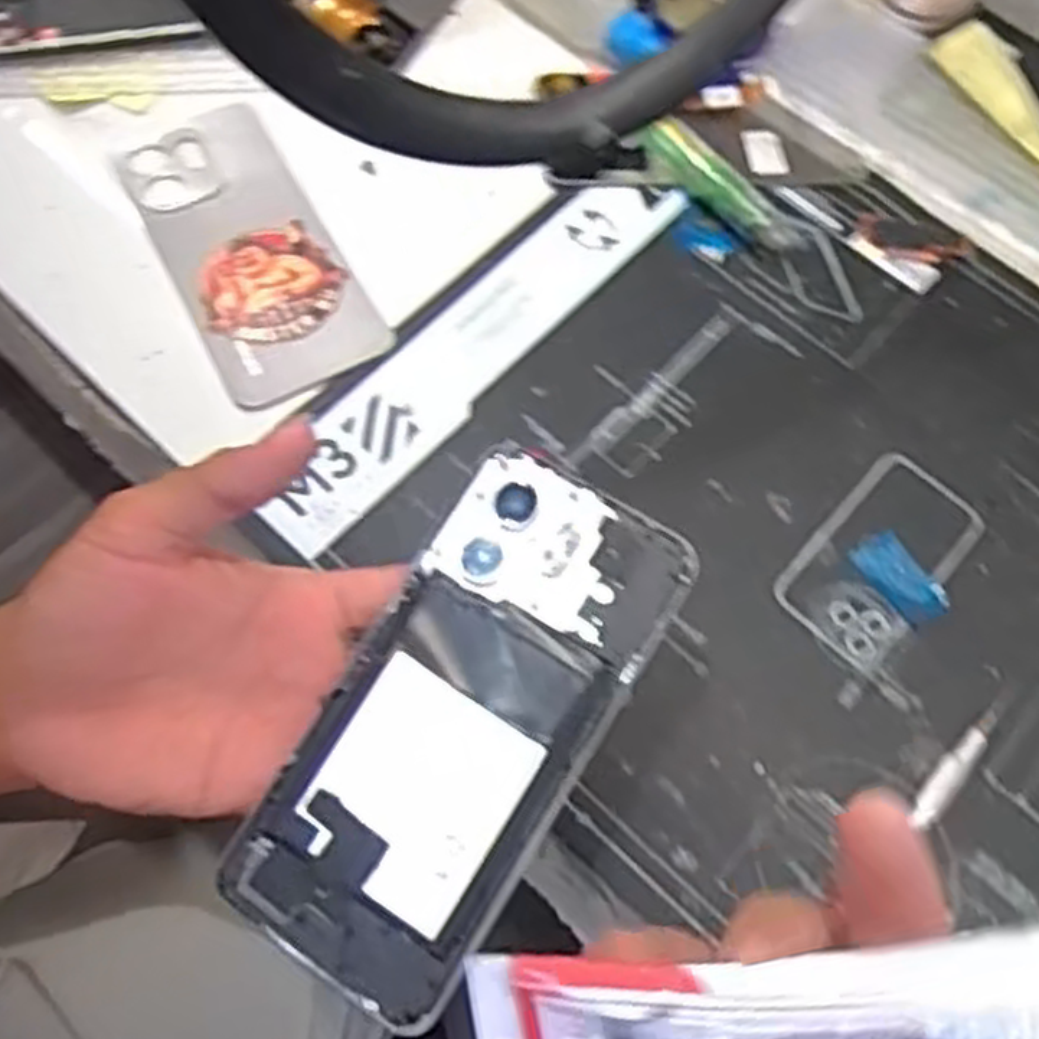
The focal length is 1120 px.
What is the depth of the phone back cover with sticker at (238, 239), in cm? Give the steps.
Endpoints: (195, 117), (329, 382)
True size ≈ 13.3 cm
Size in pixels = √((329 − 195)² + (382 − 117)²) = 297 px
Depth = focal length × true size / size in pixels = 1120 × 13.3 / 297 = 50.2 cm
